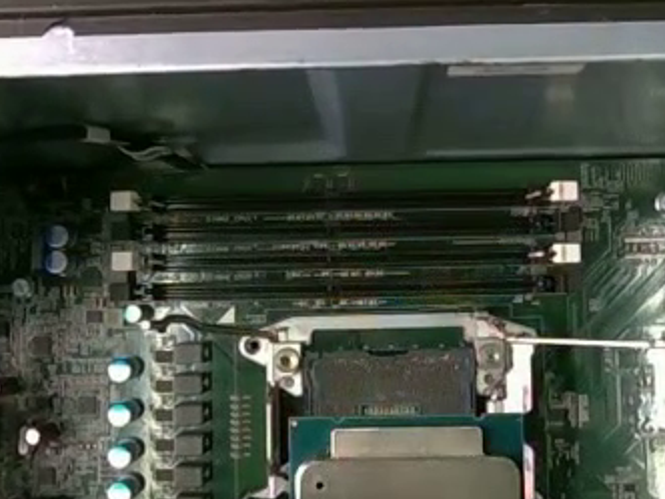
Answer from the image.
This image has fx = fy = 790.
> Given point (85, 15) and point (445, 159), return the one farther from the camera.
point (445, 159)
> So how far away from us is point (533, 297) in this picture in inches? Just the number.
10.8
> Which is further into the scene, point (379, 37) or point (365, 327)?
point (365, 327)
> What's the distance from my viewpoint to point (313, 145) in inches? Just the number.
9.9
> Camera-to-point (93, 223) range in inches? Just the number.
11.2
